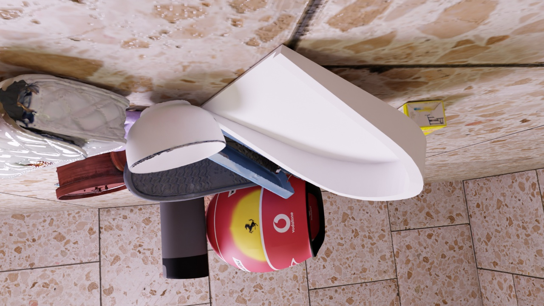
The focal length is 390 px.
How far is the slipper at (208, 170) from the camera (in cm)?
63.5
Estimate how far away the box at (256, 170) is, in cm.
60.0
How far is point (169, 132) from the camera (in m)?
0.423
